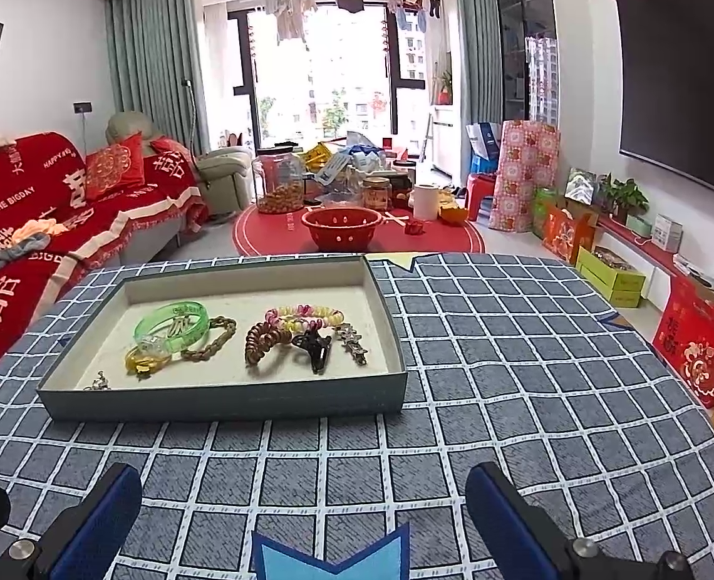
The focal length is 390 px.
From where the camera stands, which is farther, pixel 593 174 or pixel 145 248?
pixel 593 174

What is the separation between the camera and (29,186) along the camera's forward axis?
4.535ft

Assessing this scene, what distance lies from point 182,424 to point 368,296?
9.18 inches

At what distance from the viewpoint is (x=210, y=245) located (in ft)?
7.522

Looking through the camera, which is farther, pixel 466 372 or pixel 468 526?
pixel 466 372

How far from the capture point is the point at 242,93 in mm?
4120

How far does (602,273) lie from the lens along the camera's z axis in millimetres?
1671

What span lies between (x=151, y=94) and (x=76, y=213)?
194.1 cm

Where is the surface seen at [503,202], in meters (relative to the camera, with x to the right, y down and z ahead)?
(1.004, -0.621, 2.473)

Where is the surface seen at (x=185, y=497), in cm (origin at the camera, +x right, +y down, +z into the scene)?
(-10.3, 12.4, 19.1)

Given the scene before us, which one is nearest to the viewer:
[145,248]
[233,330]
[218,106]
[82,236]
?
[233,330]

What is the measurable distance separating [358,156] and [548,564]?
139.9 centimetres

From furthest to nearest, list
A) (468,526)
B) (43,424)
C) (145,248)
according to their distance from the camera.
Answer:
(145,248) > (43,424) > (468,526)

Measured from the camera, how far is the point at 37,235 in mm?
1056

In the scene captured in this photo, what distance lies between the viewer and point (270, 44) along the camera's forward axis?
3.868 meters

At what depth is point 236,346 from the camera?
33.1 centimetres

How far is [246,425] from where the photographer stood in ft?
0.823

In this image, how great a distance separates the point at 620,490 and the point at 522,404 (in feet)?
0.347

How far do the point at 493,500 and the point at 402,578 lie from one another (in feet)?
0.376

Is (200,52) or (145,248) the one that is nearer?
(145,248)

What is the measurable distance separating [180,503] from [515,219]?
8.844ft

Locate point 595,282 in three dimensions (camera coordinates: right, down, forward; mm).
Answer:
(1244, -92, 1736)

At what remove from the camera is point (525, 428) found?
250mm
